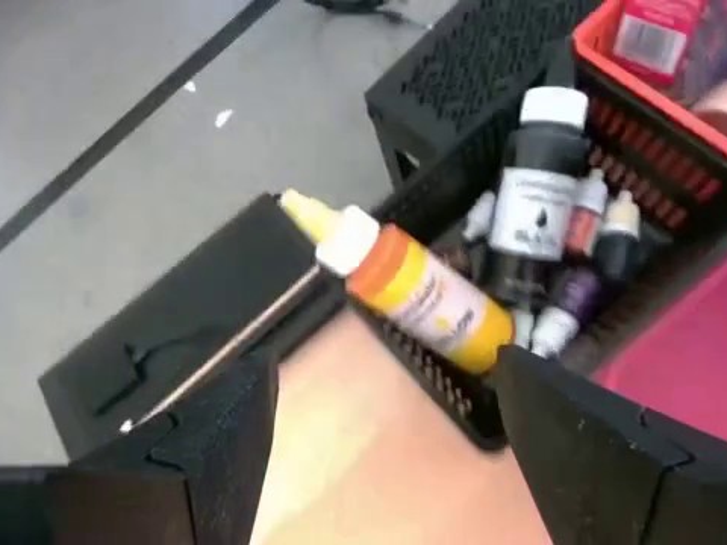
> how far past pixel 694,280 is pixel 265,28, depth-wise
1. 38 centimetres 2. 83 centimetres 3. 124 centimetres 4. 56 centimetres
3.
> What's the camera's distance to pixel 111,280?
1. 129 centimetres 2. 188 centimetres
1.
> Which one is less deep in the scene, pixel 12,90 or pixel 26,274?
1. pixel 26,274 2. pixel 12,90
1.
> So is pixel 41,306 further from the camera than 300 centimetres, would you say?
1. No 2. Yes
1.
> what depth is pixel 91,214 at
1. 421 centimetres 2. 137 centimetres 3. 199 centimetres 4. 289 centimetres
2.
